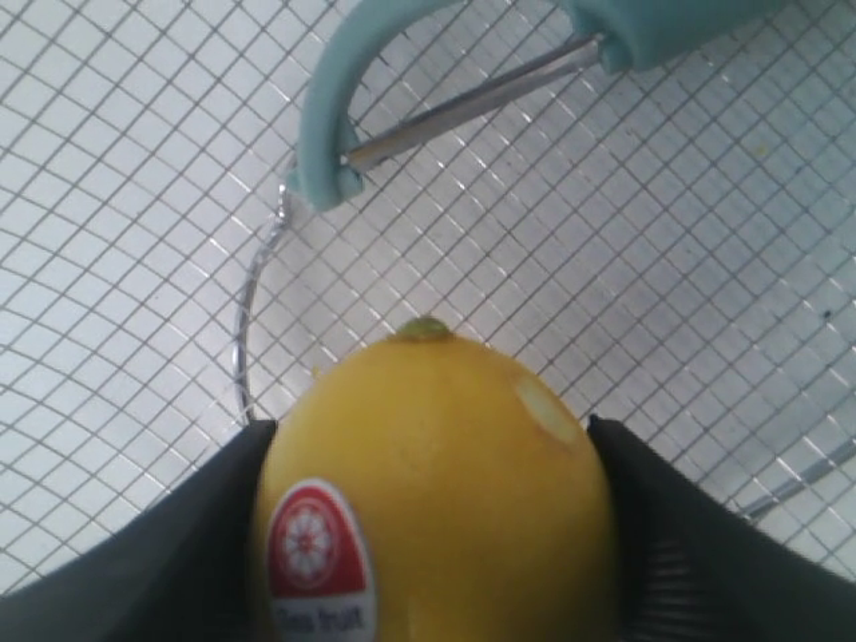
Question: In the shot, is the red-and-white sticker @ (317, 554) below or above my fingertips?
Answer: Below

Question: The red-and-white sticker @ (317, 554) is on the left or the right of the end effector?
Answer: Left

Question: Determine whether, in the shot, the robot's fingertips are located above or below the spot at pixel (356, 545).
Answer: Above

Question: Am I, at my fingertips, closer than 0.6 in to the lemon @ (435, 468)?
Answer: No

